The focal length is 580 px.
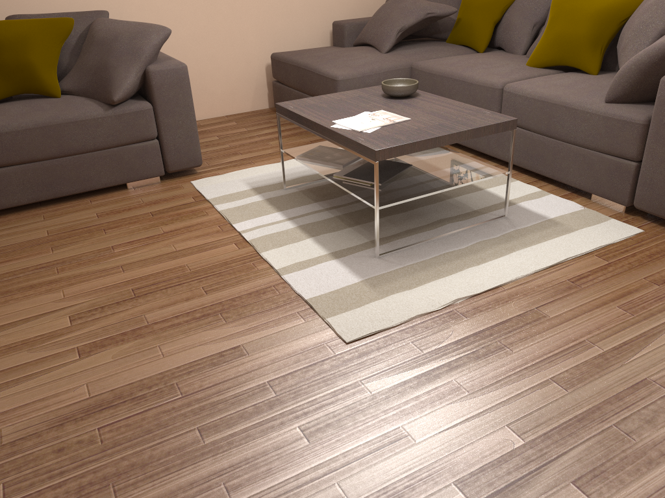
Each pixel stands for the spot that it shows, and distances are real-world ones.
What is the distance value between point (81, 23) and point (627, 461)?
4089 millimetres

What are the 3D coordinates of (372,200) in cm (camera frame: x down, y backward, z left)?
(-24, -281, -19)

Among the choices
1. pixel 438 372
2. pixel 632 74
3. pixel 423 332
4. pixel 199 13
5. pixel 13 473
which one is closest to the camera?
pixel 13 473

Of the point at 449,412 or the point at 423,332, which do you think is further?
the point at 423,332

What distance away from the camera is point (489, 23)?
467cm

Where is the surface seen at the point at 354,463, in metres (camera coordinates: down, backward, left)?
(0.65, -1.73, -0.07)

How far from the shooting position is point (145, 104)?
12.0 ft

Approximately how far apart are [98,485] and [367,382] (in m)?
0.91

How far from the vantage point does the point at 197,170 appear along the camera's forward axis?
4.12 m

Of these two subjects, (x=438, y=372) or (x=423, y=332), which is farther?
(x=423, y=332)

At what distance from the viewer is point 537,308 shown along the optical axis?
2.40 meters

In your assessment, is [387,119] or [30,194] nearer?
[387,119]

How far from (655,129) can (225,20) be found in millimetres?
3686

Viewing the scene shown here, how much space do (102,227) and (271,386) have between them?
1.80 m

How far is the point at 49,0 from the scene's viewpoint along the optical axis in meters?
4.41

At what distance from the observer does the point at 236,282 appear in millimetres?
2706

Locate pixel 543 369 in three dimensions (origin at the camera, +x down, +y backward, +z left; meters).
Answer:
(0.43, -2.07, -0.76)

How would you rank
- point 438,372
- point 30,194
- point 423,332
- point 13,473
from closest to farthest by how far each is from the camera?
point 13,473 < point 438,372 < point 423,332 < point 30,194

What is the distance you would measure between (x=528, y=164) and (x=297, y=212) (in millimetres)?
1519

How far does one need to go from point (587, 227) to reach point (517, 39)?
7.03 feet

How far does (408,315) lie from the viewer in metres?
2.39

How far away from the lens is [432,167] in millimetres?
3178

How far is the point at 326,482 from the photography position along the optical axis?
5.49 feet
